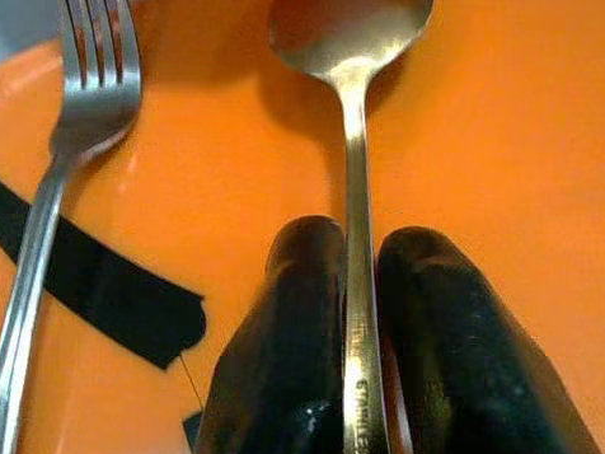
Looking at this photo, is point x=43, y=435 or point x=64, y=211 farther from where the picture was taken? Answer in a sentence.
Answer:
Between point x=43, y=435 and point x=64, y=211, the one lying at greater depth is point x=64, y=211.
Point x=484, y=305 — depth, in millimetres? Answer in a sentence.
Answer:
The distance between the lens and point x=484, y=305 is 70 mm.
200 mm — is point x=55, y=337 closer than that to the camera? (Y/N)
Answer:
Y
